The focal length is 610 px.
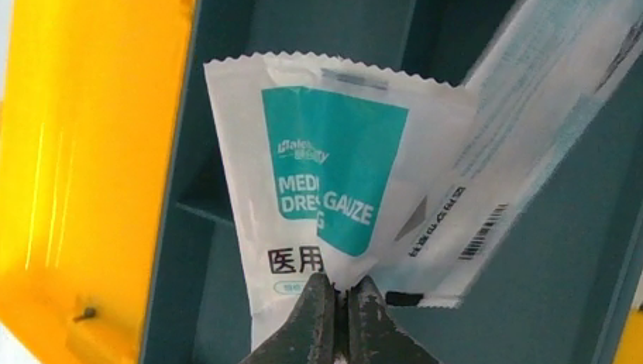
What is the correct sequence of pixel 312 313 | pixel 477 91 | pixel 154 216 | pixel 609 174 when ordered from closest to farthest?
pixel 312 313, pixel 477 91, pixel 609 174, pixel 154 216

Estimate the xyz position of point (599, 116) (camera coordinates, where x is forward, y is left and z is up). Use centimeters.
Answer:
(16.9, -7.9, 1.9)

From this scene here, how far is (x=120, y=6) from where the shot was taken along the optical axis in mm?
304

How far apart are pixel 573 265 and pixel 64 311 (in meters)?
0.263

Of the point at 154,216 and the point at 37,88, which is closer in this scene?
the point at 154,216

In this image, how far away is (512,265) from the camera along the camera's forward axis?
181 mm

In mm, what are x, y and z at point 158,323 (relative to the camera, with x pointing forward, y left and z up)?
(232, 62, -54)

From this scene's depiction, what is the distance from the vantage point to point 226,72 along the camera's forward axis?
129 mm

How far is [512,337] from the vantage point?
18.2 cm

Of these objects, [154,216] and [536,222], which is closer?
[536,222]

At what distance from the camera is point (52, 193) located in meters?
0.339

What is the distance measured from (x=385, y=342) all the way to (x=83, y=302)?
0.856 ft

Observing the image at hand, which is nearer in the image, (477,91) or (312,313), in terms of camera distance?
(312,313)

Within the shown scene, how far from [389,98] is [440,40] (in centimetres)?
8.2

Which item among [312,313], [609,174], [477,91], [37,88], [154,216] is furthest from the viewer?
[37,88]

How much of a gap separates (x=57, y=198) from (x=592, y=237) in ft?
0.909

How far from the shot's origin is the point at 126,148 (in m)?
0.300

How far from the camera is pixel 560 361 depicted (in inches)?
6.89

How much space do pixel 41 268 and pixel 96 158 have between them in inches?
3.19

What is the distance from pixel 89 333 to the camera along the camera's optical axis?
11.78 inches

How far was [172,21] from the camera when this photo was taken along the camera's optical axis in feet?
0.923

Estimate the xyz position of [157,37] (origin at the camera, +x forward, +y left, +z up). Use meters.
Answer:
(0.287, 0.076, 0.066)

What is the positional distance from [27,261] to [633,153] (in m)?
0.321
